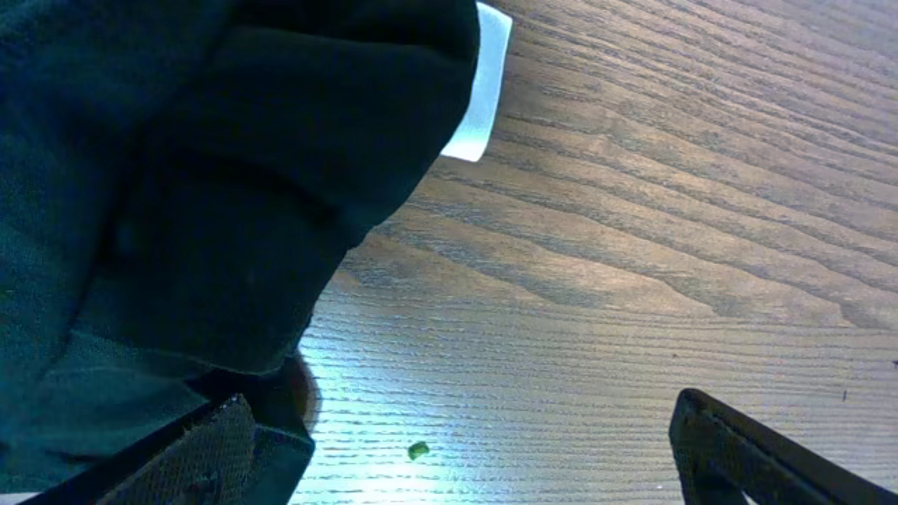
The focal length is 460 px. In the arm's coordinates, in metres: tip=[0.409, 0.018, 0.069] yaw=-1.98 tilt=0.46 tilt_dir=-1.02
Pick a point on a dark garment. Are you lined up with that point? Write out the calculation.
Dark garment: pixel (211, 183)
Going straight down, the gripper lands at: (392, 326)
Gap right in the picture ≈ -0.053 m
Gap up in the picture ≈ 0.050 m
Picture right, in the arm's axes = (cos(yaw), sin(yaw)) = (cos(-1.98), sin(-1.98)) = (-0.398, -0.917)
Picture up, in the arm's axes = (-sin(yaw), cos(yaw)) = (0.917, -0.398)
Move = gap right * picture right + gap up * picture up = -0.053 * (-0.398, -0.917) + 0.050 * (0.917, -0.398) = (0.067, 0.029) m
New position = tip + move = (0.409, 0.018) + (0.067, 0.029) = (0.476, 0.047) m
Length of the move = sqrt(0.067^2 + 0.029^2) = 0.073 m
Lined up (within 0.02 m)? 0.073 >= 0.02, so no
